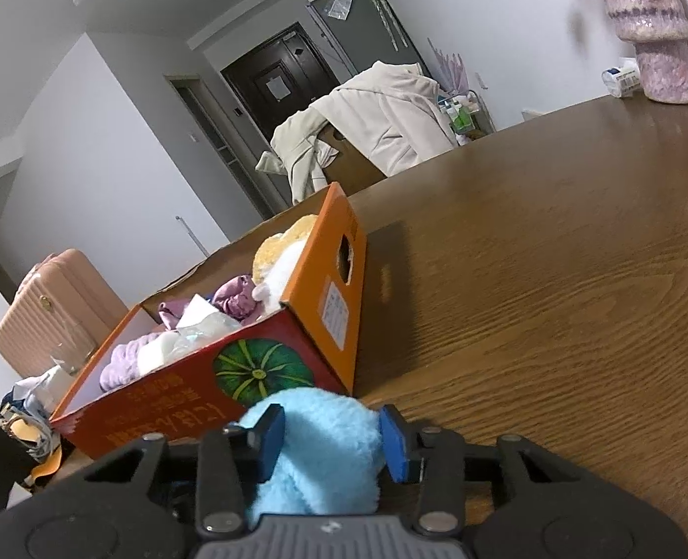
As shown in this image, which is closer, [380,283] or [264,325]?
[264,325]

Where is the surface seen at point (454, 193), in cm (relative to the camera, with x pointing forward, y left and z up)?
(37.3, -11.7, 9.3)

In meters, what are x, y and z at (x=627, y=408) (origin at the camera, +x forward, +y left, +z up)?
(0.107, -0.114, -0.046)

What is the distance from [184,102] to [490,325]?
3668 millimetres

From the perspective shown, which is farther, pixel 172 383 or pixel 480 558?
pixel 172 383

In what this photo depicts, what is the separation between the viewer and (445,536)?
47mm

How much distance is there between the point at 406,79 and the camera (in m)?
0.884

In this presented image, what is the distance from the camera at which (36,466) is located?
364mm

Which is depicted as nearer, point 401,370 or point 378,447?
point 378,447

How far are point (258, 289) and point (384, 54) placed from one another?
2813 mm

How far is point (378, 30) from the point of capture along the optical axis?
234.0cm

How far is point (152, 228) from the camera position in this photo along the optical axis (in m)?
2.703

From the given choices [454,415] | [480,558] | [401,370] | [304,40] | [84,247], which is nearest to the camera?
[480,558]

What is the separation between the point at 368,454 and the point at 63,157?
3.503m

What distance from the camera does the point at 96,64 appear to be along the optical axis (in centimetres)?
201.8

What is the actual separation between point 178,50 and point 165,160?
1.943 meters

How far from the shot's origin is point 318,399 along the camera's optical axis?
14.0 cm

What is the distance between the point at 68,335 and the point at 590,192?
0.778 m

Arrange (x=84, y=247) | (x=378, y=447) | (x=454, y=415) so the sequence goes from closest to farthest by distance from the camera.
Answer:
(x=378, y=447) < (x=454, y=415) < (x=84, y=247)

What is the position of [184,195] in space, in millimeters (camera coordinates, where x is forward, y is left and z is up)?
(2589, 1209, 674)

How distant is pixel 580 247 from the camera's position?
7.87 inches

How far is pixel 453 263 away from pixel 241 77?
4.726 metres

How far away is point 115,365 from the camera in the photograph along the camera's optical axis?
324 mm
